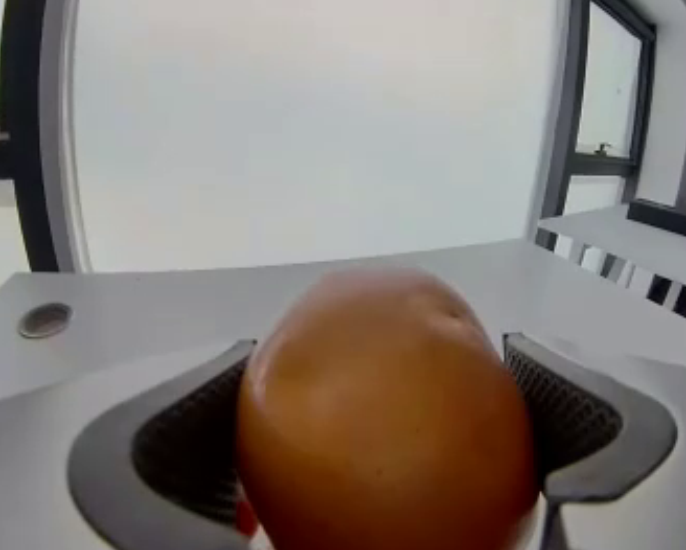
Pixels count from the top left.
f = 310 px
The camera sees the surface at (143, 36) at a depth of 49.5 centimetres.
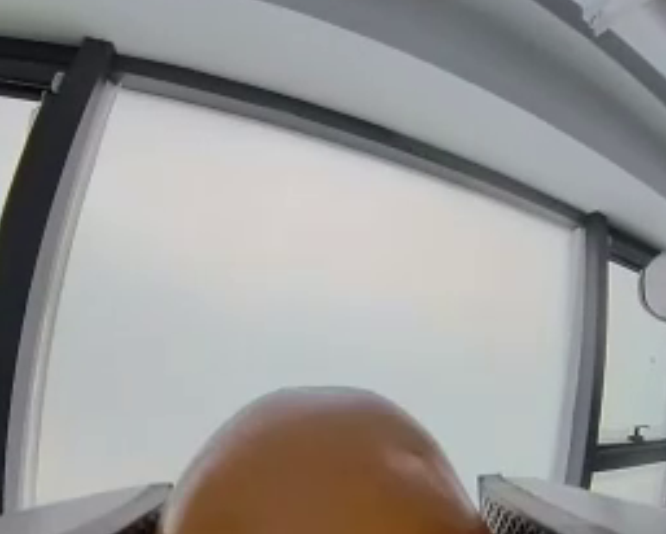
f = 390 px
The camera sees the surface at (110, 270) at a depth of 79.7 centimetres.
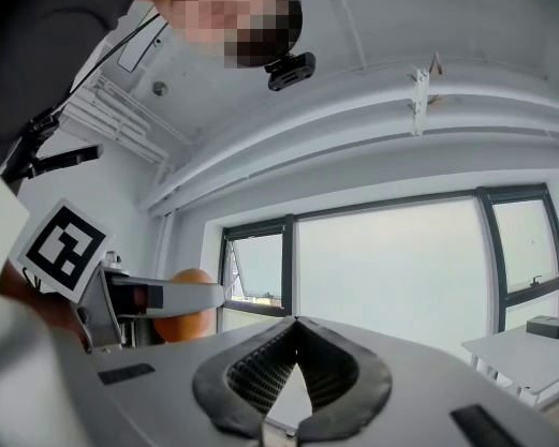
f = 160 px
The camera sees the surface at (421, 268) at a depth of 89.4 centimetres.
